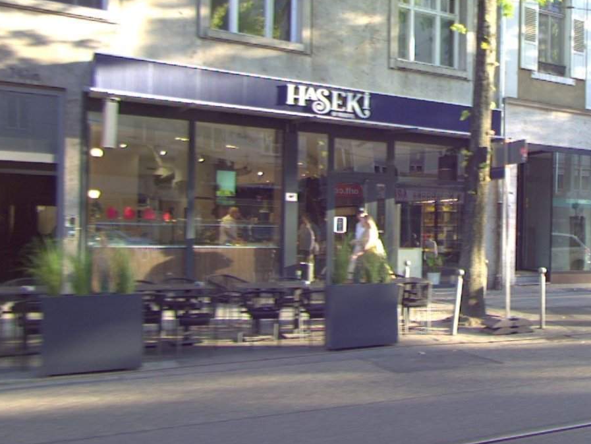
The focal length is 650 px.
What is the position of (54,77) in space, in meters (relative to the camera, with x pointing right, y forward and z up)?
(-4.06, 12.27, 2.39)

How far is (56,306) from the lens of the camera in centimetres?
751

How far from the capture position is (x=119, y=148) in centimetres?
1814

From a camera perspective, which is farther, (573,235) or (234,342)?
(573,235)

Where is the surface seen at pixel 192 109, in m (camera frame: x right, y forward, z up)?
(-1.91, 13.21, 2.09)

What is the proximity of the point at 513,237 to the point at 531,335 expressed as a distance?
25.9 feet

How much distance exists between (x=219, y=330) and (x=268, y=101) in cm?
464

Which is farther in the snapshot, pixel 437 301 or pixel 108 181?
pixel 108 181

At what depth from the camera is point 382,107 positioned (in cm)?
1321

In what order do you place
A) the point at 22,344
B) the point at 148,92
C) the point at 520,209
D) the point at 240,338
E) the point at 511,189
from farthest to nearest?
the point at 520,209 → the point at 511,189 → the point at 148,92 → the point at 240,338 → the point at 22,344

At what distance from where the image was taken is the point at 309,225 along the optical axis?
15189mm

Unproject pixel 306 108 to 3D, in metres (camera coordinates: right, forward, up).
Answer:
(0.25, 12.67, 2.09)

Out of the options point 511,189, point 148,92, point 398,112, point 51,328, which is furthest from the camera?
point 511,189

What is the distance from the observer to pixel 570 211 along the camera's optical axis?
17.2 meters

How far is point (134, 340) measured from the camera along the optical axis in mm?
7760

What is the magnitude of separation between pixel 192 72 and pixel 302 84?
79.8 inches

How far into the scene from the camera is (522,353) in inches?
307

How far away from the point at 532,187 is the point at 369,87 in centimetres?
826

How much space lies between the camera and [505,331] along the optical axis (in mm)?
9504

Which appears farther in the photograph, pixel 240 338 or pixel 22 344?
pixel 240 338

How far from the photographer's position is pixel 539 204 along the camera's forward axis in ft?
60.3

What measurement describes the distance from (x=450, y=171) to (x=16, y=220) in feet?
55.5

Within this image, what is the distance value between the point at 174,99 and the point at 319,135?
4.14 metres
